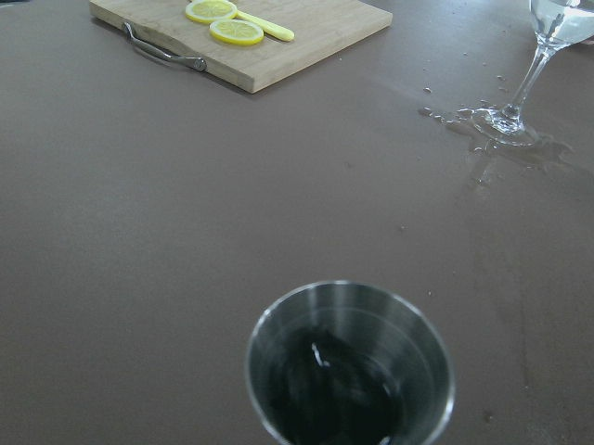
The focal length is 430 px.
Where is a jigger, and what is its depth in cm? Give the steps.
Position in the image: (362, 324)
Edges: (246, 362), (451, 362)
Size in pixels = 451 - 246 = 205 px
True size ~ 9.0 cm
Distance = focal length * true size / size in pixels = 430 * 9.0 / 205 = 18.9 cm
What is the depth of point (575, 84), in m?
0.582
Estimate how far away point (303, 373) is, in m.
0.191
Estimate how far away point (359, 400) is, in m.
0.193
